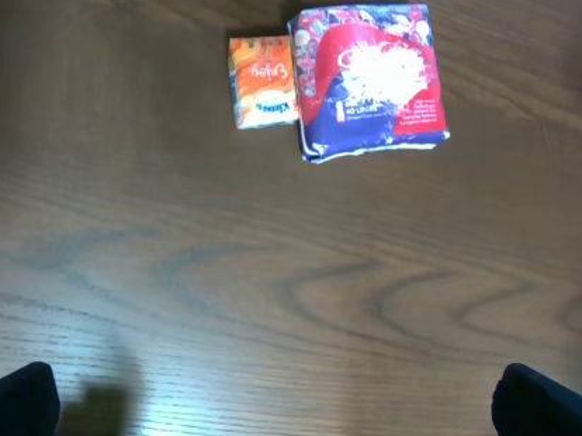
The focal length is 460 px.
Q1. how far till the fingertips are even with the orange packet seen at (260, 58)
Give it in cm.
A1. 34.2 cm

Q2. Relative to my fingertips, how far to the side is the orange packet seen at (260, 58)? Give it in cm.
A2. Left by 1.1 cm

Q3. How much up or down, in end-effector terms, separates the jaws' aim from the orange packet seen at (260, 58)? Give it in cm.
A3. Up by 3.0 cm

